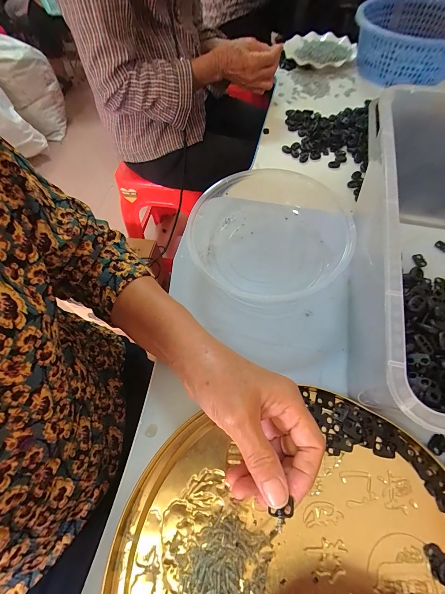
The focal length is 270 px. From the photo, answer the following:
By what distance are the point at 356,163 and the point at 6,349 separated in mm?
626

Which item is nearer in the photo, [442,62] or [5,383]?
[5,383]

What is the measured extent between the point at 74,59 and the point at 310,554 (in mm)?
2827

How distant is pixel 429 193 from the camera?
0.406 m

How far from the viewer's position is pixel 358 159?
543 mm

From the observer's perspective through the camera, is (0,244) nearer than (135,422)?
Yes

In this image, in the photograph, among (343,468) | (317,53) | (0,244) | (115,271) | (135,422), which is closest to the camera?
(0,244)

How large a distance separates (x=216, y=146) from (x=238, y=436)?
734 mm

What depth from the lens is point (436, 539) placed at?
0.223 meters

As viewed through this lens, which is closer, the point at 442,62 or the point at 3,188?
the point at 3,188

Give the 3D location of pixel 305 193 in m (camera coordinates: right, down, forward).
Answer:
(0.118, -0.147, 0.390)

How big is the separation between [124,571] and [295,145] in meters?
0.674

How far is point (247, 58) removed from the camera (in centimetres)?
53.5

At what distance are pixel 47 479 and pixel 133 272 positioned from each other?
0.701 feet

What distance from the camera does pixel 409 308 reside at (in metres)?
0.283

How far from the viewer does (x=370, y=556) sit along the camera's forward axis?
0.220m

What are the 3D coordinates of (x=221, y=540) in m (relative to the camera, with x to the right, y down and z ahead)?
(-0.001, 0.201, 0.227)

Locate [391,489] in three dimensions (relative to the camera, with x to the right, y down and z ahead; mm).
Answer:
(147, 168, 239)

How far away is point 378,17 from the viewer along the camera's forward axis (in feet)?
2.376

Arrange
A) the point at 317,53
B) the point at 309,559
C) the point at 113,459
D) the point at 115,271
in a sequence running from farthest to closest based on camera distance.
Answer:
the point at 317,53, the point at 113,459, the point at 115,271, the point at 309,559

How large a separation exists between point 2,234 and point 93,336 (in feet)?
0.781

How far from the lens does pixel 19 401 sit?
0.214 meters

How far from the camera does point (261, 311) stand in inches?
12.80
